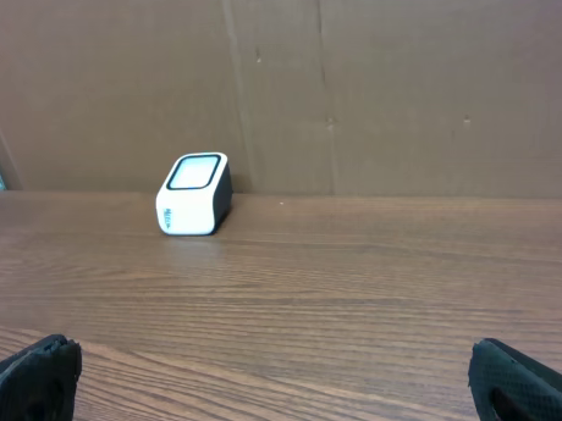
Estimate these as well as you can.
[request] Pick the nearer of pixel [45, 237] and pixel [145, 325].
[reply] pixel [145, 325]
[request] Which has the larger depth value, pixel [197, 117] or pixel [29, 181]?
[reply] pixel [29, 181]
[request] Of pixel [259, 276] and pixel [232, 341], which has the smaller depth?
[reply] pixel [232, 341]
[request] What depth does the camera see pixel [56, 333] at? Report lengths in cm. Just the number.
[reply] 41.4
[request] What's the length of the vector from pixel [45, 237] to pixel [145, 325]? Report lengths in cm. Just the number.
[reply] 34.9
[request] Judging from the image, how far is pixel [232, 341] from pixel [259, 276]? Report lengths in cm. Just the number.
[reply] 10.5
